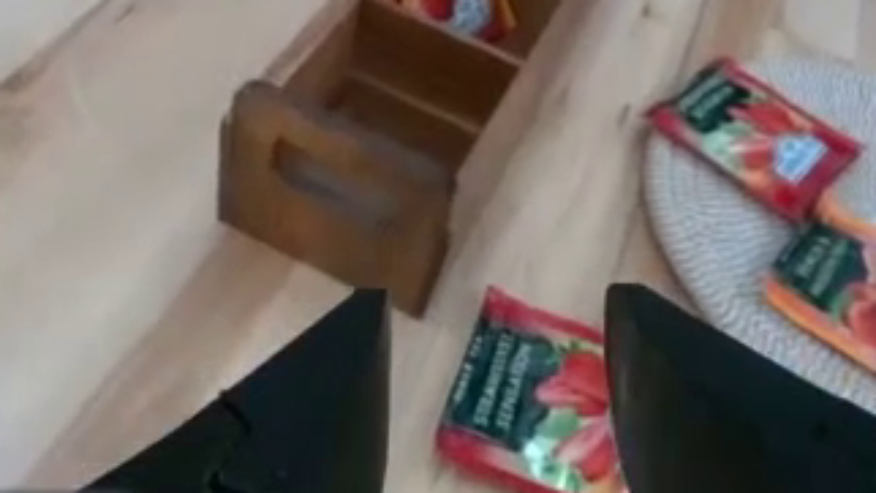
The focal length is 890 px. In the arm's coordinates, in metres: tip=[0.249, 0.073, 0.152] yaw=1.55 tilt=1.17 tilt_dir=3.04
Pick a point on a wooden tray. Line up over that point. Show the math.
Wooden tray: at (338, 181)
Going straight down, the gripper lands: below the image
Error right in the image ≈ -0.018 m
Error up in the image ≈ 0.125 m
Image right, in the arm's axes = (cos(yaw), sin(yaw)) = (cos(1.55), sin(1.55)) = (0.021, 1.000)
Image up, in the arm's axes = (-sin(yaw), cos(yaw)) = (-1.000, 0.021)
Move = error right × image right + error up × image up = -0.018 × (0.021, 1.000) + 0.125 × (-1.000, 0.021) = (-0.125, -0.015) m
Goal = tip + move = (0.249, 0.073) + (-0.125, -0.015) = (0.124, 0.058) m
Length of the move = √((-0.125)² + (-0.015)²) = 0.126 m
Already lined up (within 0.02 m)? 0.126 ≥ 0.02, so no
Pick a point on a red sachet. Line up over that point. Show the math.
Red sachet: at (730, 118)
Going straight down, the gripper lands: below the image
Error right in the image ≈ 0.140 m
Error up in the image ≈ 0.215 m
Image right, in the arm's axes = (cos(yaw), sin(yaw)) = (cos(1.55), sin(1.55)) = (0.021, 1.000)
Image up, in the arm's axes = (-sin(yaw), cos(yaw)) = (-1.000, 0.021)
Move = error right × image right + error up × image up = 0.140 × (0.021, 1.000) + 0.215 × (-1.000, 0.021) = (-0.212, 0.145) m
Goal = tip + move = (0.249, 0.073) + (-0.212, 0.145) = (0.037, 0.218) m
Length of the move = √((-0.212)² + 0.145²) = 0.257 m
Already lined up (within 0.02 m)? 0.257 ≥ 0.02, so no
